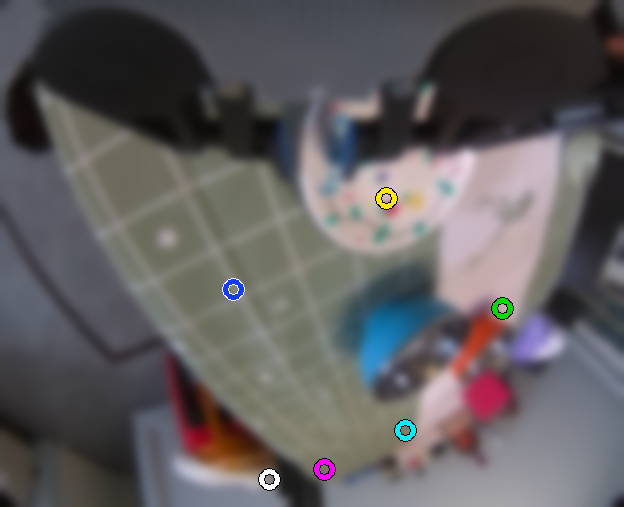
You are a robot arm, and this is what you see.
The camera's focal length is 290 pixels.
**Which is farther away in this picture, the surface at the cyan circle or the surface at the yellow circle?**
Between the surface at the cyan circle and the surface at the yellow circle, the one lying at greater depth is the surface at the cyan circle.

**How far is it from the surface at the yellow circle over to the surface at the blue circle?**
The 3D distance between the surface at the yellow circle and the surface at the blue circle comes to 13.0 cm.

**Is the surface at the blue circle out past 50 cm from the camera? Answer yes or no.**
No

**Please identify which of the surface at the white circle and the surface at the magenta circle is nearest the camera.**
Comparing how far the surface at the white circle and the surface at the magenta circle are from the camera, the nearer is the surface at the magenta circle.

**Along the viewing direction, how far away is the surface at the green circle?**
The z-distance from the camera to the surface at the green circle is 49.0 cm.

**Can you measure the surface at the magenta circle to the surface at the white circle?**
Measured in 3D, the distance from the surface at the magenta circle to the surface at the white circle is 34.7 cm.

